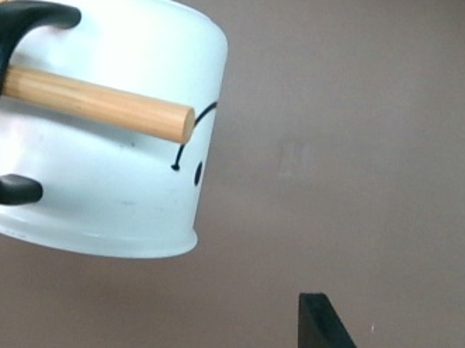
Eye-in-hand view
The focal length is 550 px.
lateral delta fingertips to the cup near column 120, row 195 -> 0.8 centimetres left
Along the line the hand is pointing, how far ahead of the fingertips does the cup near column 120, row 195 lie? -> 1.7 centimetres
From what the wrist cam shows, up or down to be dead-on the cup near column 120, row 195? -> Up
